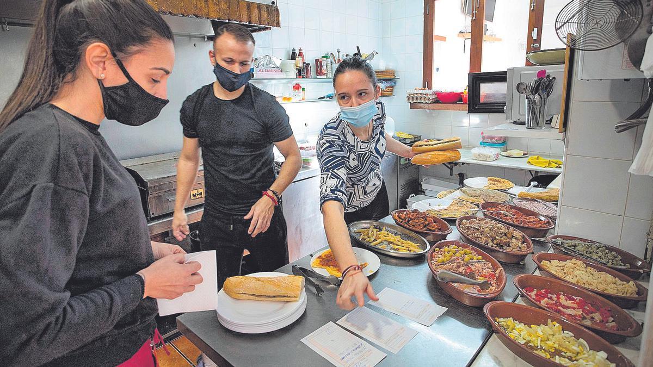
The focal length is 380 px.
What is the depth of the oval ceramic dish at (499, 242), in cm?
165.7
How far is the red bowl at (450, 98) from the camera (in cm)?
486.3
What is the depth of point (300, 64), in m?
4.223
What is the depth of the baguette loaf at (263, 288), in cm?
136.2
